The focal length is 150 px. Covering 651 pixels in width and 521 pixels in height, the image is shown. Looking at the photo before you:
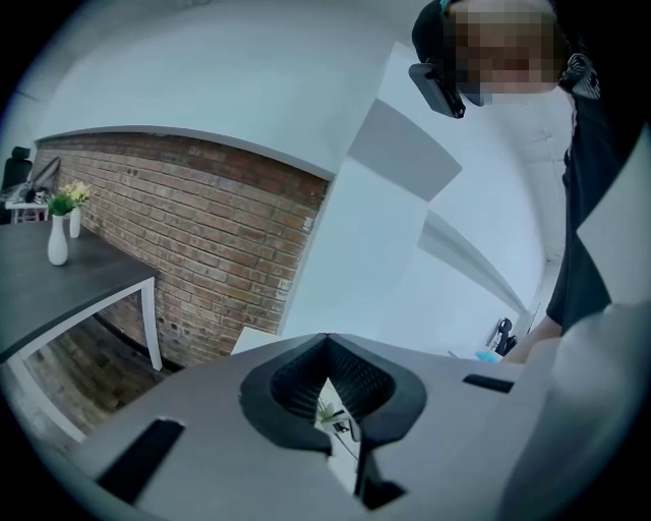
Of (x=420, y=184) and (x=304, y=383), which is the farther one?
(x=420, y=184)

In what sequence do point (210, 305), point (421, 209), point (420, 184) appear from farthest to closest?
point (210, 305) → point (421, 209) → point (420, 184)

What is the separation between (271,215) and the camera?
623 millimetres

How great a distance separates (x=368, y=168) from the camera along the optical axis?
0.484 m

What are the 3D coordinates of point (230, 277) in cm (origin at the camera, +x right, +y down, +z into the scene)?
(-43.3, 8.1, 62.8)

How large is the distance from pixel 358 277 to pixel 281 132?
0.602 m

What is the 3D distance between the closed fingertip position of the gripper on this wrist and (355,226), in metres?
0.443

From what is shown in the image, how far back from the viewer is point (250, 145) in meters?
0.456

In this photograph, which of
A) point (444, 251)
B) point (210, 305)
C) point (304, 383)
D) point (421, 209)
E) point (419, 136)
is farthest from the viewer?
point (444, 251)

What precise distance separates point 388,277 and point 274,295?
20.04 inches

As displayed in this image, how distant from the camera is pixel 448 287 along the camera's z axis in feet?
2.955

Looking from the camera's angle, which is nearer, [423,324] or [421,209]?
[421,209]

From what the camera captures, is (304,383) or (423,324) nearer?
(304,383)

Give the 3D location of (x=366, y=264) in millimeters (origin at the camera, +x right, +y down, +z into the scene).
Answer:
(148, 17, 542)

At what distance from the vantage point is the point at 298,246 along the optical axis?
0.672 meters

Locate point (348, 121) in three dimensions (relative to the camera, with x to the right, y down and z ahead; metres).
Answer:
(0.091, -0.551, 0.485)

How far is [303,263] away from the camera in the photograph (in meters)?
0.553

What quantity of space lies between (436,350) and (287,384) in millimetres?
1512

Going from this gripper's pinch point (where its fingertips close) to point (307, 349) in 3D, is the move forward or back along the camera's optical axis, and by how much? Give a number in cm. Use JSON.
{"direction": "back", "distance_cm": 2.3}

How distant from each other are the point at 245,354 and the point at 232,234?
0.658 m

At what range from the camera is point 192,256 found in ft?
1.880

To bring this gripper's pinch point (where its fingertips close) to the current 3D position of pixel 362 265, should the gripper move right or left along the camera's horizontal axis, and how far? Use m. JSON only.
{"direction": "right", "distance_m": 0.125}

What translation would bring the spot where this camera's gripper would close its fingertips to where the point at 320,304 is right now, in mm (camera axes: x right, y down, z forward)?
(-25, 109, 423)

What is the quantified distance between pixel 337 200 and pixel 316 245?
0.163 meters

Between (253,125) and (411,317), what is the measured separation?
1260mm

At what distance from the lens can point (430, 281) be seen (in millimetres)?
851

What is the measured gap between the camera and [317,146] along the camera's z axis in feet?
1.595
